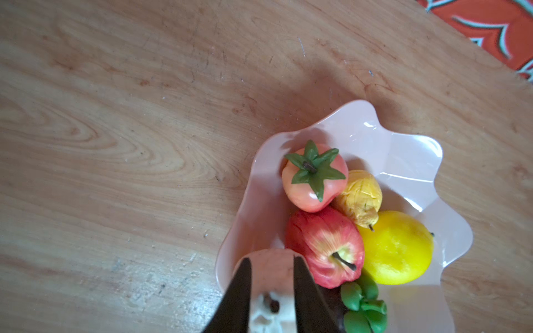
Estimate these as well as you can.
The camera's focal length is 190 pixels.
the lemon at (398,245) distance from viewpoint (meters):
0.175
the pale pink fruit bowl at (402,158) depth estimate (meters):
0.203
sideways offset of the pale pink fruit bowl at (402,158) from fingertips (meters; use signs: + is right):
0.145
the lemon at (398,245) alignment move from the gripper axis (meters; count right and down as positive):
[0.121, 0.057]
